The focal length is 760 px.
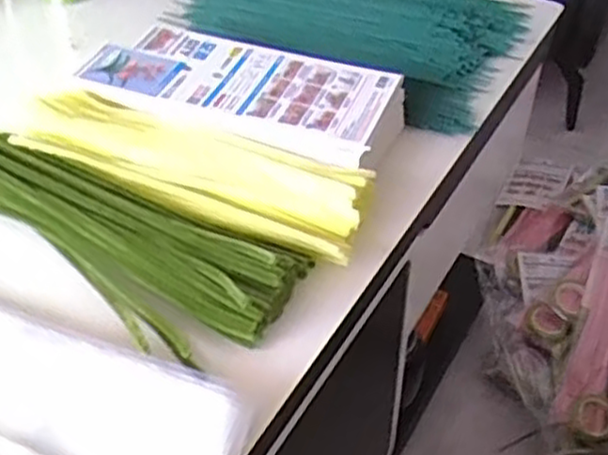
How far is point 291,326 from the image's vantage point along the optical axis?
53.6 centimetres

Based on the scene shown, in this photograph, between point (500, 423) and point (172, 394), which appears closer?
point (172, 394)

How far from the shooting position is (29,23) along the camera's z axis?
0.89m

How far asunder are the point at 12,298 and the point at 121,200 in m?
0.11

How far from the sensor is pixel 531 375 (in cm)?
109.2

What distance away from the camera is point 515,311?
1.14 meters

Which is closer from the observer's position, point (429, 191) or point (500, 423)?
point (429, 191)

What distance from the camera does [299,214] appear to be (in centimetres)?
59.3

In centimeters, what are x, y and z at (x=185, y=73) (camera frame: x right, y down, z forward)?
(-10.7, -14.0, 69.5)

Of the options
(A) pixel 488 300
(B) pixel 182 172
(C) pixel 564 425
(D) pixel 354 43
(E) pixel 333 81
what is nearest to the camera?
(B) pixel 182 172

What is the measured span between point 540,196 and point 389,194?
90.0 cm

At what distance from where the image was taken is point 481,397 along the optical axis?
3.708 feet

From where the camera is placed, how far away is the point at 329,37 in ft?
2.68

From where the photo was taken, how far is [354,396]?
38.24 inches

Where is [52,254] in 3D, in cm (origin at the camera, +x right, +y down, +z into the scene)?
(-19.0, 2.1, 58.4)

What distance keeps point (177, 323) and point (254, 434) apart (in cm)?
10.5

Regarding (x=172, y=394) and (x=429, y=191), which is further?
(x=429, y=191)

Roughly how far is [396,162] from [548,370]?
590 mm

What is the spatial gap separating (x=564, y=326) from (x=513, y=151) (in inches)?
18.77

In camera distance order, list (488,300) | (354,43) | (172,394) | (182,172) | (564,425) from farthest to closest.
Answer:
(488,300)
(564,425)
(354,43)
(182,172)
(172,394)

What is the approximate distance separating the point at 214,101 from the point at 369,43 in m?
0.22

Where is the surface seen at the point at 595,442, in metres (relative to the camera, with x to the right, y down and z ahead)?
(0.387, 0.286, 0.984)

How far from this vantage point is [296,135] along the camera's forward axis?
0.63 metres
